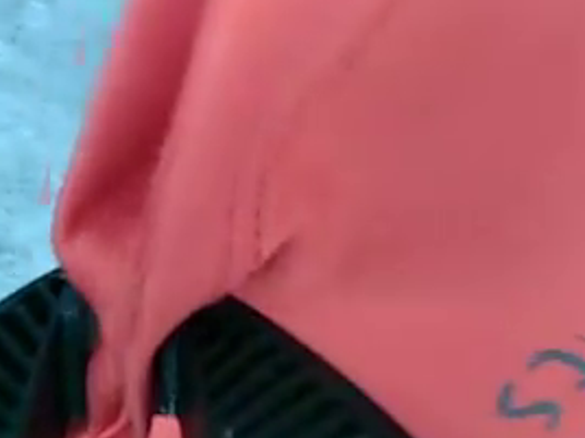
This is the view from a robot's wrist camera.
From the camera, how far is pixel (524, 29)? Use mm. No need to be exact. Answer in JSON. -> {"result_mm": 125}
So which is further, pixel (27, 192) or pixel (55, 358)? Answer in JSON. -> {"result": "pixel (27, 192)"}
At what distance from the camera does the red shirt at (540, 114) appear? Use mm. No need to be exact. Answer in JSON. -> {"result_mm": 131}
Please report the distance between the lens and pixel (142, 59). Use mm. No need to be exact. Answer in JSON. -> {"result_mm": 118}
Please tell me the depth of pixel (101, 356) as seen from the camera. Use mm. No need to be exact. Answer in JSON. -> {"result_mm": 120}
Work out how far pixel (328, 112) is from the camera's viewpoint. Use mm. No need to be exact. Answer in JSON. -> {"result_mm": 127}
